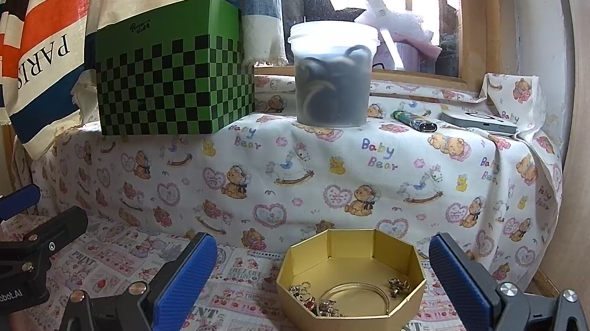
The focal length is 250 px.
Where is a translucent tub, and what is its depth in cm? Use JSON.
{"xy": [334, 73], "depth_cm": 23.1}
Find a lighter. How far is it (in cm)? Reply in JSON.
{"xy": [415, 121], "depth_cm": 25.6}
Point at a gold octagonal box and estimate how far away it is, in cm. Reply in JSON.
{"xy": [351, 321], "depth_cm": 14.4}
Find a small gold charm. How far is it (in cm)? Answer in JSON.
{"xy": [397, 286], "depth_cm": 20.7}
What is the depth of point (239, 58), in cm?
26.2
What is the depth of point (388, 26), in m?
0.38
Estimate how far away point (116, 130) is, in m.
0.22
